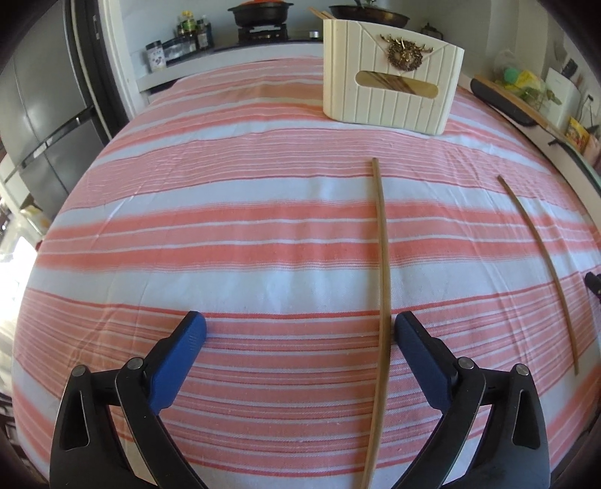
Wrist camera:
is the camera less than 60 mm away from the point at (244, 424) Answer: No
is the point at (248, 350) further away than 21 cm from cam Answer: No
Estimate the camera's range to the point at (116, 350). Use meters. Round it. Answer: 0.10 m
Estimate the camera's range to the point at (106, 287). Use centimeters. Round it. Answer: 12 cm
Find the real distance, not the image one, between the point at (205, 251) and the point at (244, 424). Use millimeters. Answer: 101 mm
